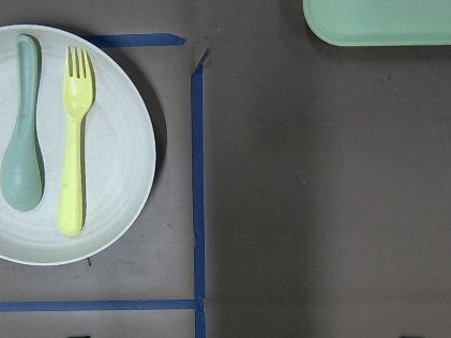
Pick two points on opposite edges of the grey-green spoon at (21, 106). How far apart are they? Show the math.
Actual size: about 15.2 cm
Edges: (21, 35), (21, 211)
Size in the image = 211 - 35 = 176 px
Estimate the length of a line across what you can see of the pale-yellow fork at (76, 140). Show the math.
Actual size: about 16.2 cm
Edges: (73, 235), (80, 48)
Size in the image = sqrt((80 - 73)^2 + (235 - 48)^2) = 187 px
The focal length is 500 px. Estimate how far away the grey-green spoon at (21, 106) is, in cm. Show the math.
Distance from the camera = focal length * actual size / size in the image = 500 * 15.2 / 176 = 43.2 cm
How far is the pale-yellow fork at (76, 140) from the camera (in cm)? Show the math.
Distance from the camera = focal length * actual size / size in the image = 500 * 16.2 / 187 = 43.3 cm
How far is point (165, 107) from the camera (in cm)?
43.3
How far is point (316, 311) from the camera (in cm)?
47.5
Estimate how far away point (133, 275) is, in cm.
47.0
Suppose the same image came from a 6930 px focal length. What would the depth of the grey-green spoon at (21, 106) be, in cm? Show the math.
Distance from the camera = focal length * actual size / size in the image = 6930 * 15.2 / 176 = 598.5 cm
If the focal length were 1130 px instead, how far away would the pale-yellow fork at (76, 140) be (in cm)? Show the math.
Distance from the camera = focal length * actual size / size in the image = 1130 * 16.2 / 187 = 97.9 cm
